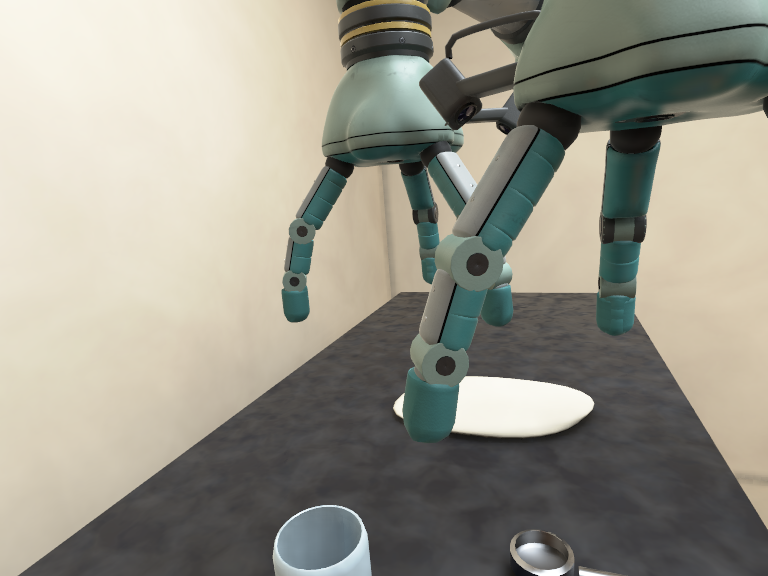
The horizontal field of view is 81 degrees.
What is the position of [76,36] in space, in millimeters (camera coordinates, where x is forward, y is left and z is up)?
(734, 502, 411)

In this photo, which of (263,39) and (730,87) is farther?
(263,39)

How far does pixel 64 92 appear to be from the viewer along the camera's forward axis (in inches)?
28.21

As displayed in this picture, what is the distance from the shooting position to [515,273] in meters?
1.948

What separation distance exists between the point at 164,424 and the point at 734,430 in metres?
2.060

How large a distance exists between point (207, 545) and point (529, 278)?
1.708 meters

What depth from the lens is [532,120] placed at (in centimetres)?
13.7

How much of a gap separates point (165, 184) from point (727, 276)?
1901 millimetres

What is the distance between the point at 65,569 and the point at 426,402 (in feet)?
1.636

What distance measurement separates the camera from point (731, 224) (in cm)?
164.5

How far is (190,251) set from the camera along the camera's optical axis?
0.967 metres

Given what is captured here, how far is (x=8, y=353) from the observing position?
2.111 ft

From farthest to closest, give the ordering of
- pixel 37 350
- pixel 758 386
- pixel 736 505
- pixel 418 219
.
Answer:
pixel 758 386 → pixel 37 350 → pixel 736 505 → pixel 418 219

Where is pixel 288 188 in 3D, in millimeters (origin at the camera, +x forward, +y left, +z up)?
(1325, 281, 293)

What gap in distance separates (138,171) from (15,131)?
0.679ft

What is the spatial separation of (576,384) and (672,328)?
4.349ft

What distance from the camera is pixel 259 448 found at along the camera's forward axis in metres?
0.629

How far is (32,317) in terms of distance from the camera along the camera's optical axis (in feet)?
2.208

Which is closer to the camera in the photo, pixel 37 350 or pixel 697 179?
pixel 37 350

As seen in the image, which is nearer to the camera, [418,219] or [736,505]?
[418,219]

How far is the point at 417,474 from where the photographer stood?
21.43 inches

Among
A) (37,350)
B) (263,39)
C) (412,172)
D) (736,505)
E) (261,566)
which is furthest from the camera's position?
(263,39)

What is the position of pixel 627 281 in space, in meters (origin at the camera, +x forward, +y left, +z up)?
(0.226, -0.122, 0.003)
